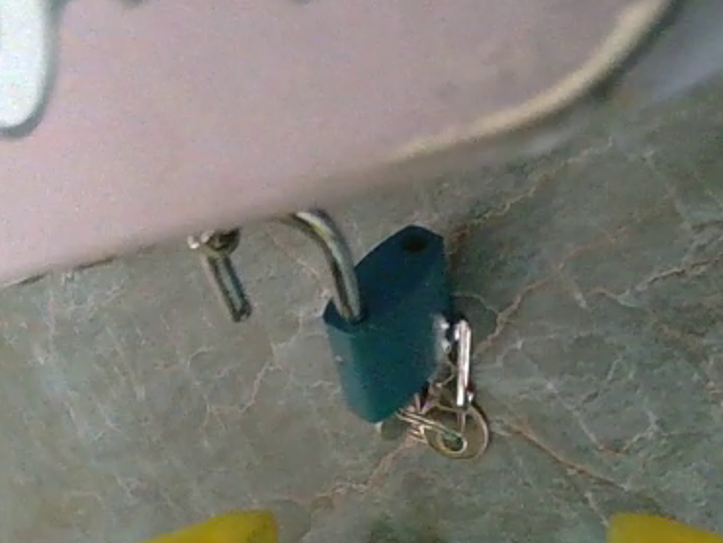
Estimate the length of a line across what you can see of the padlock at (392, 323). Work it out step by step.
True span ≈ 2.8 cm
Endpoints: (342, 391), (444, 255)
Span in pixels = √((444 - 342)² + (391 - 255)²) = 170 px
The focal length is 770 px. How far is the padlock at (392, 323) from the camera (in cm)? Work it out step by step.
Depth = focal length × true span / span in pixels = 770 × 2.8 / 170 = 12.7 cm
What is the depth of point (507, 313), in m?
0.133
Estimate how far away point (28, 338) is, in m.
0.283
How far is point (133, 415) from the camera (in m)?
0.247
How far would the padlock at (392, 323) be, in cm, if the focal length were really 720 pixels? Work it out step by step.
Depth = focal length × true span / span in pixels = 720 × 2.8 / 170 = 11.9 cm
